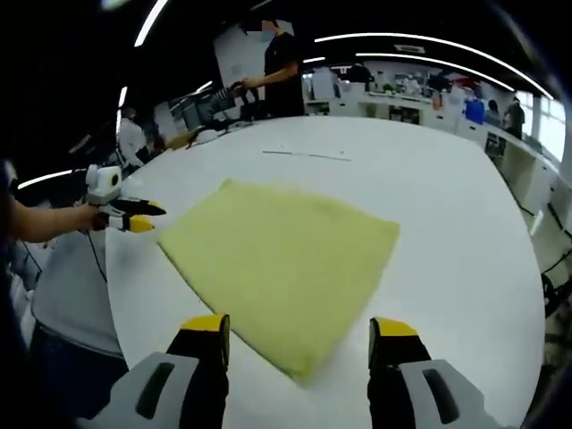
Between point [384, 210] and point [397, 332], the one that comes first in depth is point [397, 332].
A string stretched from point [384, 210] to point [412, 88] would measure 581.0 cm.
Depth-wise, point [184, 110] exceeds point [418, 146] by 324.4 cm.
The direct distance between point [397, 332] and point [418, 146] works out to 58.5 cm.
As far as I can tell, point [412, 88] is 333.4 cm from the camera.
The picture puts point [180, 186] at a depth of 49.8 cm.
